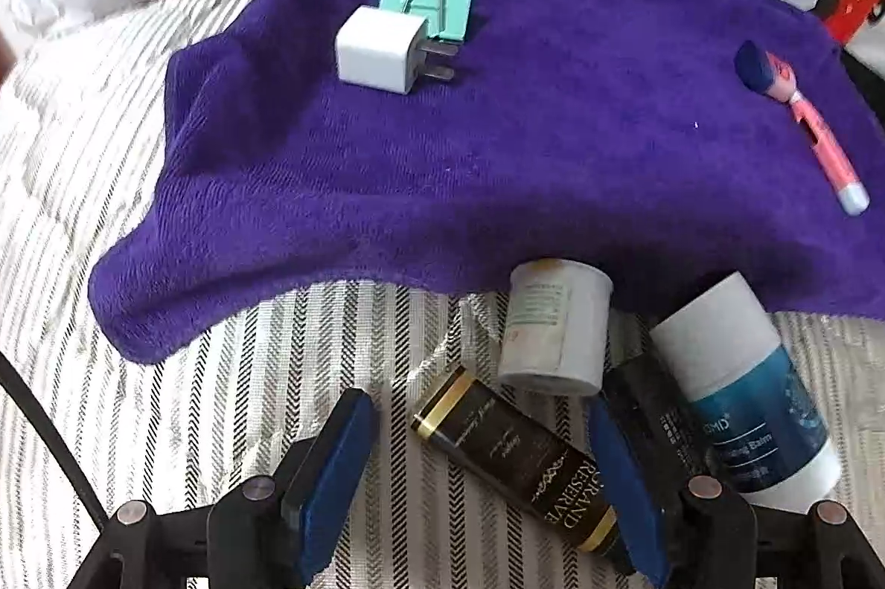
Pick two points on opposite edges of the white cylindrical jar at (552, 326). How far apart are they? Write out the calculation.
Real size ~ 2.7 cm
Opposite edges: (506, 320), (607, 334)
Size in the image = sqrt((607 - 506)**2 + (334 - 320)**2) = 102 px
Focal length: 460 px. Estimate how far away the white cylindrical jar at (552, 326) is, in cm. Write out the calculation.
Distance = focal length * real size / size in the image = 460 * 2.7 / 102 = 12.2 cm
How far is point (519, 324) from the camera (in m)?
0.12
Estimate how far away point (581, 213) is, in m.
0.12
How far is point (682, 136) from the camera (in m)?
0.18
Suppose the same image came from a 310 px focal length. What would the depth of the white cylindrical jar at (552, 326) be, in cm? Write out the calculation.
Distance = focal length * real size / size in the image = 310 * 2.7 / 102 = 8.2 cm
